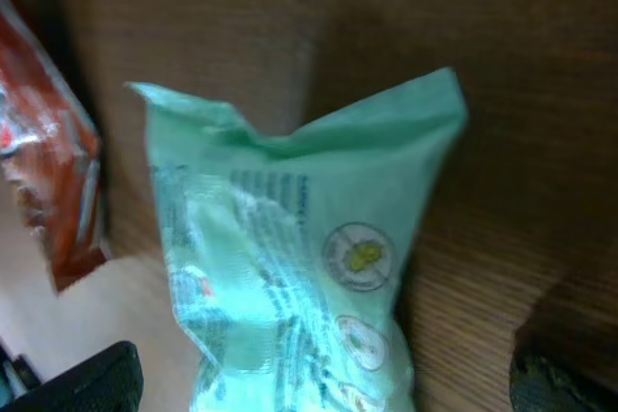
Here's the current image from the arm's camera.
Tell me whether the red-orange packet at pixel (26,118) is above or below the gripper axis in the wrist view, and how far. Use millimetres.
28 mm up.
Please estimate how far the red-orange packet at pixel (26,118) lies ahead of the gripper tips along its pointing axis. Use millimetres.
128 mm.
left or right for the red-orange packet at pixel (26,118)
Left.
